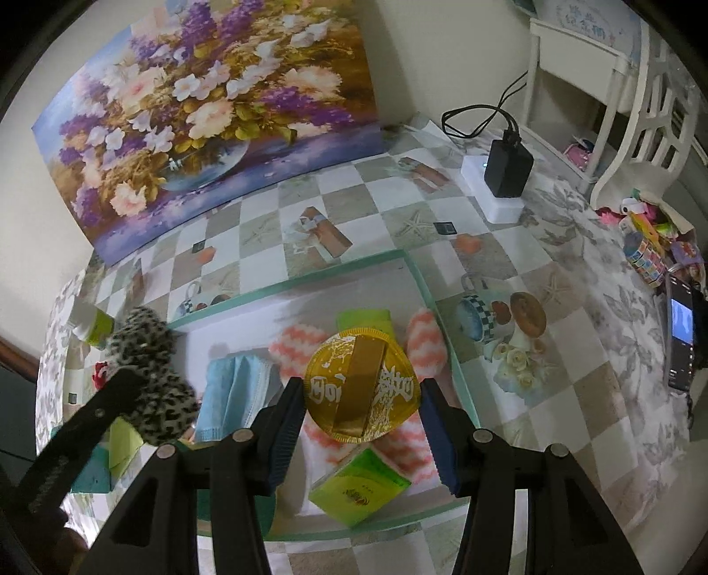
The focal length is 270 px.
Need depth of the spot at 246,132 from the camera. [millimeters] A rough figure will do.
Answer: 307 millimetres
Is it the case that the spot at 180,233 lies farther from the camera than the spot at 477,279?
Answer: Yes
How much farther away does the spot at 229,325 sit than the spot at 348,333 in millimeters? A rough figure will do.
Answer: 154 millimetres
